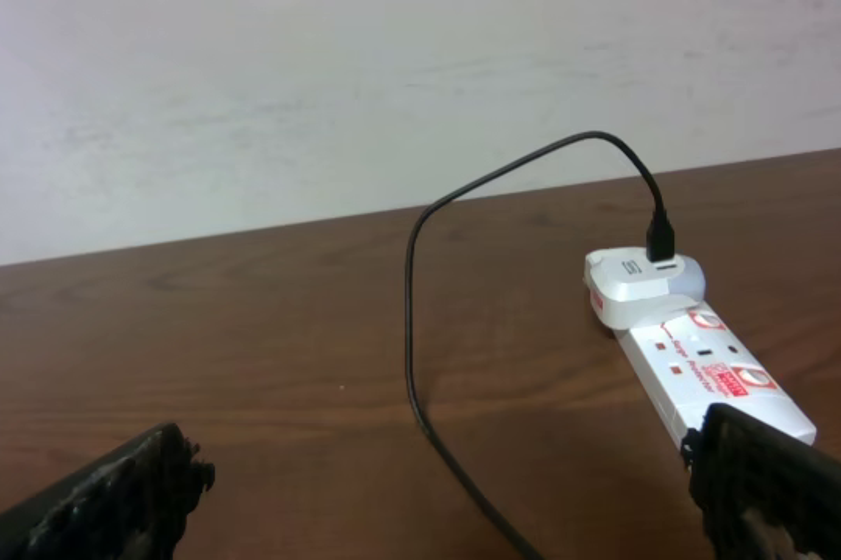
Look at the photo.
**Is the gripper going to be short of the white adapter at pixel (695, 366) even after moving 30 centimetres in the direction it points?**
no

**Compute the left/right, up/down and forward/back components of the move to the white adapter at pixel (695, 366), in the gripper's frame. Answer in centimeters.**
right 15.3 centimetres / down 9.7 centimetres / forward 17.3 centimetres

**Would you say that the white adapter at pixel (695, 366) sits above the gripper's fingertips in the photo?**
yes

